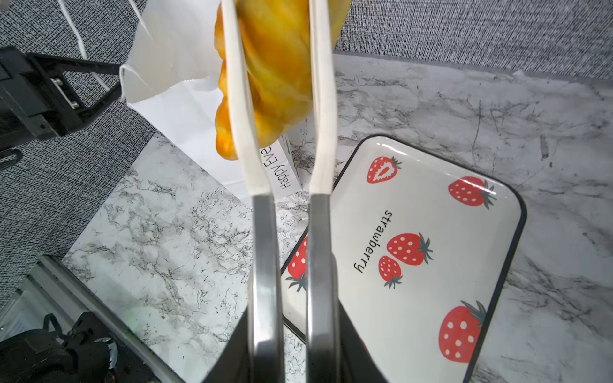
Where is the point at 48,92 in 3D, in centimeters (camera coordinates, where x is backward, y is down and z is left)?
(-19.8, -8.0, 23.1)

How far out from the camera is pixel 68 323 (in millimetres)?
422

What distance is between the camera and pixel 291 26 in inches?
3.58

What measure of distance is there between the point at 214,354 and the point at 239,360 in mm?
371

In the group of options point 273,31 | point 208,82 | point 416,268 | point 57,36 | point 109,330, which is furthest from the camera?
point 57,36

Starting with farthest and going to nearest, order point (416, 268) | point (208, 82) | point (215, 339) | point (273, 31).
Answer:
point (215, 339), point (416, 268), point (208, 82), point (273, 31)

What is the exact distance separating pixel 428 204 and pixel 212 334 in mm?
413

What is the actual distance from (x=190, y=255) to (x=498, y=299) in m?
0.504

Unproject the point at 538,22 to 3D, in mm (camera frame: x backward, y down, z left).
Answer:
(-383, -270, -433)

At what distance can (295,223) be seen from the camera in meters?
0.401

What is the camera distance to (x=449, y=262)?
0.320 m

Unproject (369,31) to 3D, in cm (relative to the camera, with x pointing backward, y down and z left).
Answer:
(-52.1, -34.7, -17.6)

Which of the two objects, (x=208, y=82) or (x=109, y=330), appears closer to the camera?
(x=208, y=82)

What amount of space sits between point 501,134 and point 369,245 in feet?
1.000

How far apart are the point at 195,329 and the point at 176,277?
0.098 meters

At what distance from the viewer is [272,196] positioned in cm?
7.2

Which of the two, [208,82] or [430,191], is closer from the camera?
[208,82]

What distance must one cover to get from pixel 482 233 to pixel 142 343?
59.2cm

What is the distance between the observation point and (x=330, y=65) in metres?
0.079

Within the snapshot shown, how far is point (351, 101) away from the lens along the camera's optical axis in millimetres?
487

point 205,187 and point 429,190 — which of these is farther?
point 205,187

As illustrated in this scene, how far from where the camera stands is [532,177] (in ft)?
1.129

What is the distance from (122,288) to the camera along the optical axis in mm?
427
